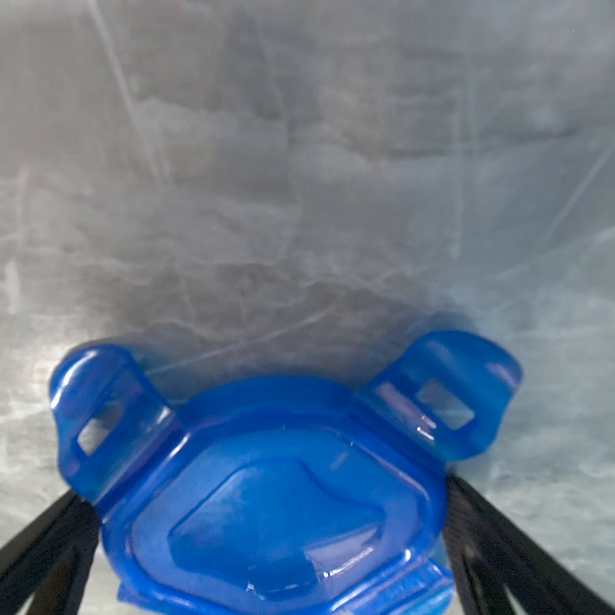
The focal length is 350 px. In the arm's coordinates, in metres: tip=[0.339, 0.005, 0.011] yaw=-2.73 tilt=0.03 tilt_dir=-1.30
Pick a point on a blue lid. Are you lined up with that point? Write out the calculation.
Blue lid: pixel (267, 498)
Going straight down, the gripper lands at: (271, 496)
Offset right in the image ~ -0.001 m
Offset up in the image ~ 0.009 m
Image right, in the arm's axes = (cos(yaw), sin(yaw)) = (cos(-2.73), sin(-2.73)) = (-0.916, -0.400)
Image up, in the arm's axes = (-sin(yaw), cos(yaw)) = (0.400, -0.916)
Move = offset right * image right + offset up * image up = -0.001 * (-0.916, -0.400) + 0.009 * (0.400, -0.916) = (0.005, -0.008) m
Goal = tip + move = (0.339, 0.005) + (0.005, -0.008) = (0.344, -0.003) m
Length of the move = sqrt(0.005**2 + (-0.008)**2) = 0.009 m
Lined up (within 0.02 m)? 0.009 < 0.02, so yes
